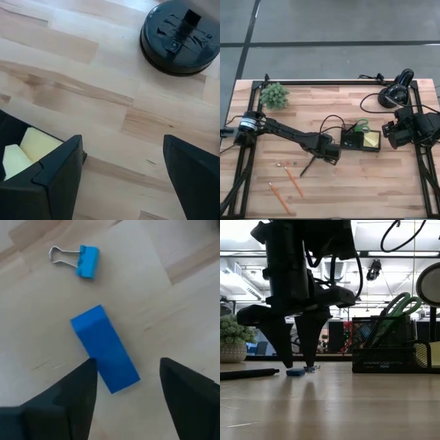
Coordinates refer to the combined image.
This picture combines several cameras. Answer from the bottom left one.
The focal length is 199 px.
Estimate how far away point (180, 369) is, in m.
0.089
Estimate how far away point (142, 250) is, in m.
0.107
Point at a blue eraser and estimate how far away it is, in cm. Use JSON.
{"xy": [104, 347], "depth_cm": 10.2}
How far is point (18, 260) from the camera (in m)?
0.103
